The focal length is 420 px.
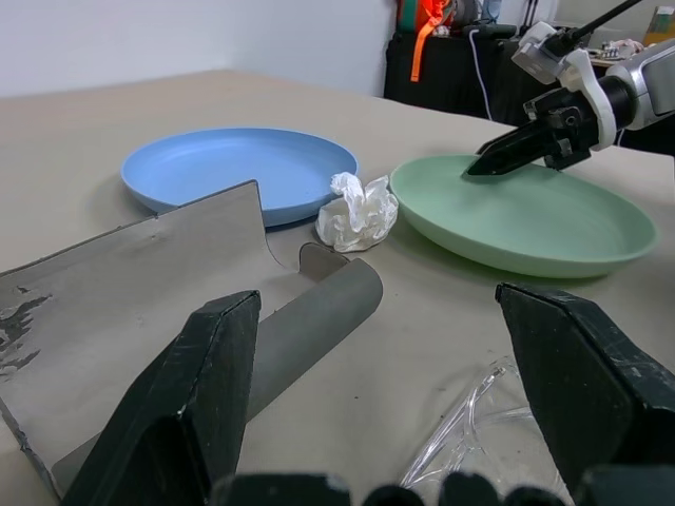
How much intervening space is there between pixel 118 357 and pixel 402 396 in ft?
0.411

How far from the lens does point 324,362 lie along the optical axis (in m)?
0.195

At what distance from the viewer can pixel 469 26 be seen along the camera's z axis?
106.5 centimetres

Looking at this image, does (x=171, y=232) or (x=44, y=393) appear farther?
(x=171, y=232)

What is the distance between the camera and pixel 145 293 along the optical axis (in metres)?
0.201

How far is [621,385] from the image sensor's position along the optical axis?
0.061 m

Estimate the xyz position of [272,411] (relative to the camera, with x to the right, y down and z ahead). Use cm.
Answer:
(-2.7, 6.4, 17.0)

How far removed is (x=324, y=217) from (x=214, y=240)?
0.278ft

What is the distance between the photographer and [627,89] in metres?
0.320

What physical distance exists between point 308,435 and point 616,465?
0.119 metres

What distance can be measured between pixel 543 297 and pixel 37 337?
18.2 centimetres

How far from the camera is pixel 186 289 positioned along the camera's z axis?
221 millimetres

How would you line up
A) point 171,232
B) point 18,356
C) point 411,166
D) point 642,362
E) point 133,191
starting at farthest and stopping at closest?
point 411,166
point 133,191
point 171,232
point 18,356
point 642,362

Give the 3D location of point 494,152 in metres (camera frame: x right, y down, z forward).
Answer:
(0.139, -0.092, 0.367)

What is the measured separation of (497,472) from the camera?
0.154m

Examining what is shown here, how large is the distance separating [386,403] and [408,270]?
0.340ft

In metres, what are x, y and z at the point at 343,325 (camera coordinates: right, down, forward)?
(0.003, 0.034, 0.203)

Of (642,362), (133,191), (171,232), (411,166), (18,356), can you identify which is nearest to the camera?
(642,362)

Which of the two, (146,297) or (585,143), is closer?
(146,297)

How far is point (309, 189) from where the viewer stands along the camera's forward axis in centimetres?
35.1

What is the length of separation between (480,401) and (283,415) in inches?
3.38

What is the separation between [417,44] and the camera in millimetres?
1127

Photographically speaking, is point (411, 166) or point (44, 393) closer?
point (44, 393)
